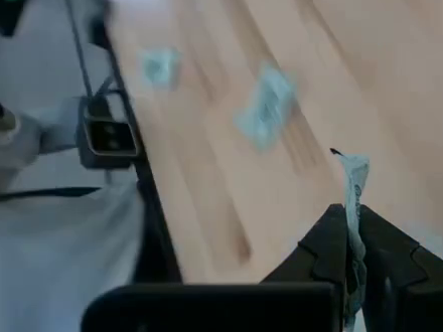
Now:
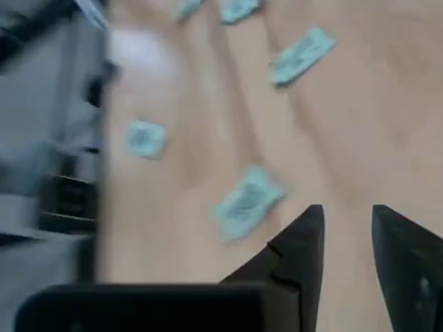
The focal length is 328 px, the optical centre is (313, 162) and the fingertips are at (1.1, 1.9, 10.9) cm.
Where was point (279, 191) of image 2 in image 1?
[296, 86]
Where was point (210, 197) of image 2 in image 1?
[233, 108]
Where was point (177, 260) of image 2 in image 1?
[219, 177]
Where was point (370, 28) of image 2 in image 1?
out of view
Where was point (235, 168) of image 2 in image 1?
[249, 73]
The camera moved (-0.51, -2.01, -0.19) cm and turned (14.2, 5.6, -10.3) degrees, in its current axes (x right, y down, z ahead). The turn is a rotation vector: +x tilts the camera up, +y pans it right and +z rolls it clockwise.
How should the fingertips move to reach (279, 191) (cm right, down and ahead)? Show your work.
In image 1: (296, 86)
Lens distortion: small
With the camera's turn undone = (296, 86) rotated by (-14.2, -5.6, 10.3) degrees = (271, 163)
Disparity in y = 163 - 191 = -28 px
Pixels from centre = 163 - 162 = 1 px
Depth = (focal length × move down - pixels from centre × move ahead) / disparity = (328 × (-2.01) - 1 × (-0.19)) / (-28) = (-659.28 - (-0.19)) / (-28) = -659.09 / (-28) = 23.5 cm
Right of the camera = (x - centre x) × depth / focal length = (279 - 313) × 23.5 / 328 = -2.4 cm
Down from the camera = (y - centre y) × depth / focal length = (191 - 162) × 23.5 / 328 = 2.1 cm
Offset = (right, down, depth) - fingertips = (-2.4, 2.1, 23.5) - (1.1, 1.9, 10.9) = (-3.5, 0.2, 12.6) cm
Between the fingers? no
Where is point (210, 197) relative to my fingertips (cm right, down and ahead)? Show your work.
In image 1: (233, 108)
Lens distortion: small
With the camera's turn undone = (233, 108) rotated by (-14.2, -5.6, 10.3) degrees = (204, 173)
Disparity in y = 173 - 197 = -24 px
Pixels from centre = 173 - 162 = 11 px
Depth = (focal length × move down - pixels from centre × move ahead) / disparity = (328 × (-2.01) - 11 × (-0.19)) / (-24) = (-659.28 - (-2.09)) / (-24) = -657.19 / (-24) = 27.4 cm
Right of the camera = (x - centre x) × depth / focal length = (210 - 313) × 27.4 / 328 = -8.6 cm
Down from the camera = (y - centre y) × depth / focal length = (197 - 162) × 27.4 / 328 = 2.9 cm
Offset = (right, down, depth) - fingertips = (-8.6, 2.9, 27.4) - (1.1, 1.9, 10.9) = (-9.7, 1.0, 16.5) cm
Between the fingers? no
